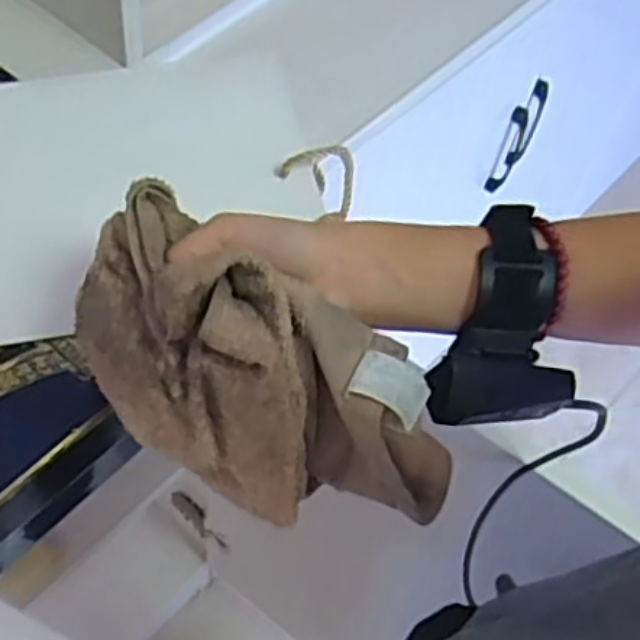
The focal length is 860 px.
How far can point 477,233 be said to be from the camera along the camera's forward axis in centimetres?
44.0

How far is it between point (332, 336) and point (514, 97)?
3.564 ft

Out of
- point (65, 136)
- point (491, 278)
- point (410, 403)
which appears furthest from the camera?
point (65, 136)

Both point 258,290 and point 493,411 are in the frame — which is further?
point 493,411

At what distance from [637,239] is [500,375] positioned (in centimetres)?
9.0

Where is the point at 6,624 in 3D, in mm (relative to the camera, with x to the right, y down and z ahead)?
(-130, 127, 336)

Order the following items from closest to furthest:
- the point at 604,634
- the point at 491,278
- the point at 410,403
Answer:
1. the point at 604,634
2. the point at 410,403
3. the point at 491,278

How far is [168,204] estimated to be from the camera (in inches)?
16.88

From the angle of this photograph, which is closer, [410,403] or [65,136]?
[410,403]

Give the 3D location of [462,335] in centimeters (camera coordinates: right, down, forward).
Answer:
(7.0, 0.8, 43.9)

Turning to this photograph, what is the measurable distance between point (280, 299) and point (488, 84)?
1070 mm

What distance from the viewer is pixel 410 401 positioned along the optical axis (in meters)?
0.39

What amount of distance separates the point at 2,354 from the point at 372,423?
234 millimetres

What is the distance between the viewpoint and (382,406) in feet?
1.23

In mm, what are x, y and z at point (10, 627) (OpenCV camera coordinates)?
(-128, 128, 336)

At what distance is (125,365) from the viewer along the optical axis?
411mm

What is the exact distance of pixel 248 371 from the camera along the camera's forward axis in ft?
1.25

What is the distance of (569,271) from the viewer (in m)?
0.43

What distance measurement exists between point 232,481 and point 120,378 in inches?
2.94

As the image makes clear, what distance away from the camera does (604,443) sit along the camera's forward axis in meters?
1.61

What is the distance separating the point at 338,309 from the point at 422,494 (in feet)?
0.33

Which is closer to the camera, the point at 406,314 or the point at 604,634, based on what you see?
the point at 604,634

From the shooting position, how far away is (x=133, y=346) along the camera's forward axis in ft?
1.35
